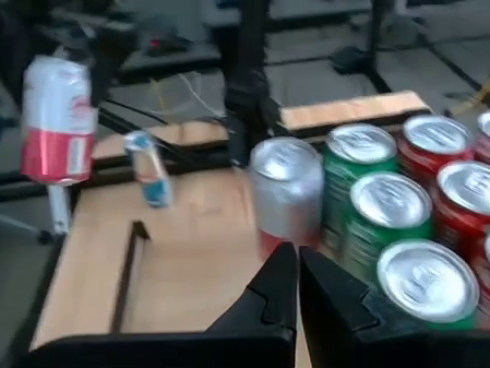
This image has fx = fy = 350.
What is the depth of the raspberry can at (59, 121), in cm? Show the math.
Physical size ~ 12.3 cm
Edges: (58, 185), (60, 59)
Size in the image = sqrt((60 - 58)**2 + (185 - 59)**2) = 126 px
Distance = focal length * physical size / size in the image = 350 * 12.3 / 126 = 34.2 cm
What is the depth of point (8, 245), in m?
1.715
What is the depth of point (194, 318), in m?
0.328
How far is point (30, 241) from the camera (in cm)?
172.3
